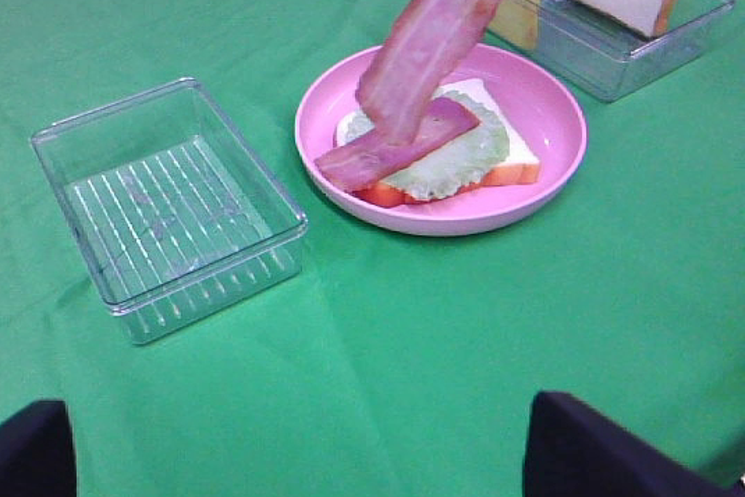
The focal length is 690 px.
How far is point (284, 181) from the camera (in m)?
0.523
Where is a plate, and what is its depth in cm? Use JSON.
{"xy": [536, 102], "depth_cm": 53.8}
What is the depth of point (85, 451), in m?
0.390
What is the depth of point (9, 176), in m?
0.549
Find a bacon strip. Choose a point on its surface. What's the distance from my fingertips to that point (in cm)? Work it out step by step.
Where the fingertips would meet: pixel (296, 443), depth ~ 12.1 cm
Bacon strip: pixel (436, 29), depth ~ 40.4 cm
Forward = object depth - fingertip depth = 40.4 - 12.1 = 28.3 cm
Right of the fingertips ~ 8.2 cm
Down from the fingertips ~ -16.9 cm
Distance = sqrt(forward**2 + right**2 + down**2) = sqrt(28.3**2 + 8.2**2 + (-16.9)**2) = 34.0 cm
